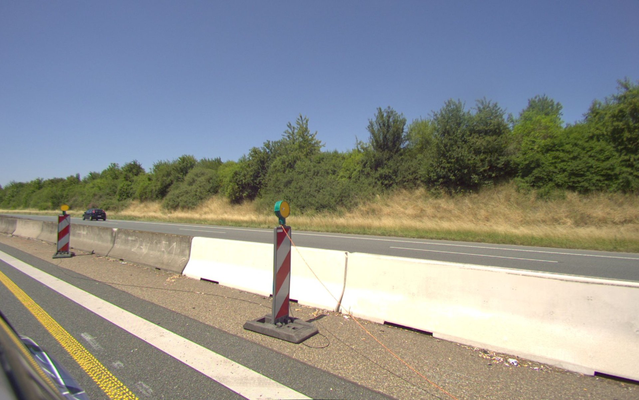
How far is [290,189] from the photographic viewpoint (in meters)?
35.8

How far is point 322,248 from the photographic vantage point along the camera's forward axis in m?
13.6

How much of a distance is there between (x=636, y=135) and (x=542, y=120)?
5386 mm

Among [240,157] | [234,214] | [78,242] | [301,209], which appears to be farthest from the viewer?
[240,157]

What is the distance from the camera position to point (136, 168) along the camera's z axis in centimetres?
6860

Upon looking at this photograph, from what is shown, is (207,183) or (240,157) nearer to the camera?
(207,183)

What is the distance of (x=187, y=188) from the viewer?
161ft

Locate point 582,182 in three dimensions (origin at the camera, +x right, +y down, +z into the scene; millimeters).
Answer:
(18554, -1076, 23016)

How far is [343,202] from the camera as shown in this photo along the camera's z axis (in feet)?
101

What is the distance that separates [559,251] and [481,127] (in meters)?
13.8

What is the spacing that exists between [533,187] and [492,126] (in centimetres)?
557

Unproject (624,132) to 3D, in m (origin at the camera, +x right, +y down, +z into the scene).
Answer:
(19.61, -4.07, 21.04)

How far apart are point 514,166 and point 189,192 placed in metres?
40.3

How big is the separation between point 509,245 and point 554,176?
30.4 ft

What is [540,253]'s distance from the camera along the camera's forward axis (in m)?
13.7

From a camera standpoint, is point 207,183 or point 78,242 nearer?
point 78,242

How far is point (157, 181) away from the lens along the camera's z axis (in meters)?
58.7

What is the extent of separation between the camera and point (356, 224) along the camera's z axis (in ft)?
81.0

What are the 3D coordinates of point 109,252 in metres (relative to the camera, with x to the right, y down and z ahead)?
(-5.81, 1.46, 9.41)

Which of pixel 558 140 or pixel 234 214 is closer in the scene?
pixel 558 140

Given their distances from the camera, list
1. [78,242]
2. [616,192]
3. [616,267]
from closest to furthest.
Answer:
[616,267], [78,242], [616,192]

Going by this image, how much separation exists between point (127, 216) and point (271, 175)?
26347 millimetres

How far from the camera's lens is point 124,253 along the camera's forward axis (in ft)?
29.3
